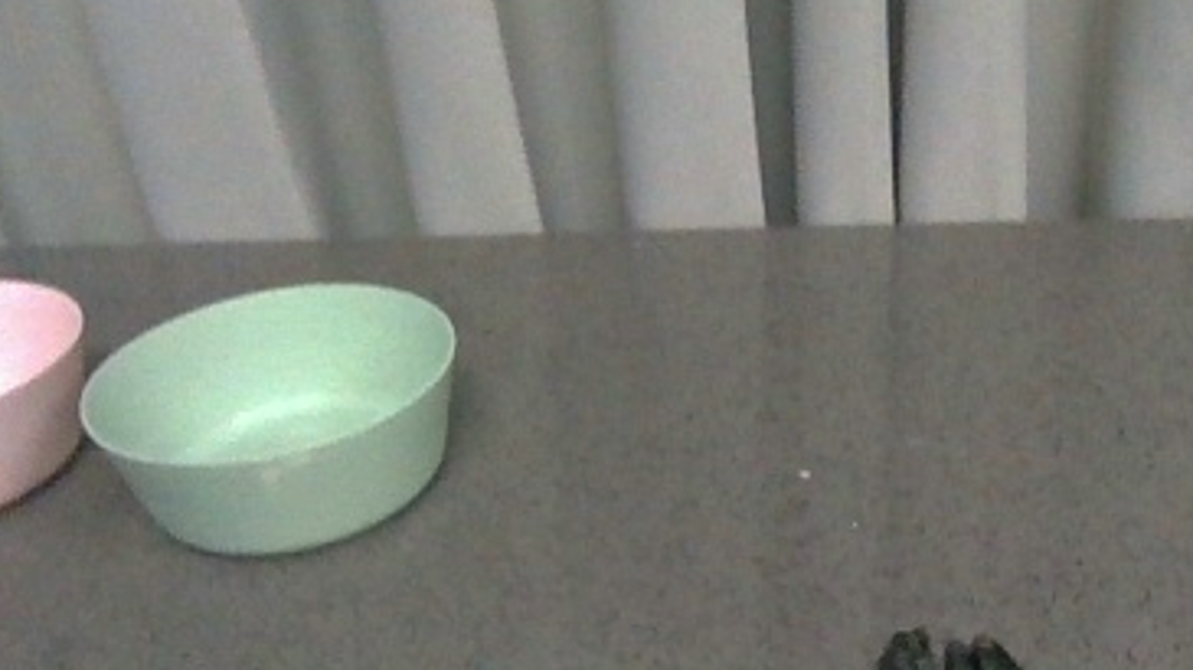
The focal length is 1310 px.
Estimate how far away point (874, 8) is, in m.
0.590
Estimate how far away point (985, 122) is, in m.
0.616
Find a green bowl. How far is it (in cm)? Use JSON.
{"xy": [276, 419], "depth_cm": 47.9}
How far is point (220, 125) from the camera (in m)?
0.613
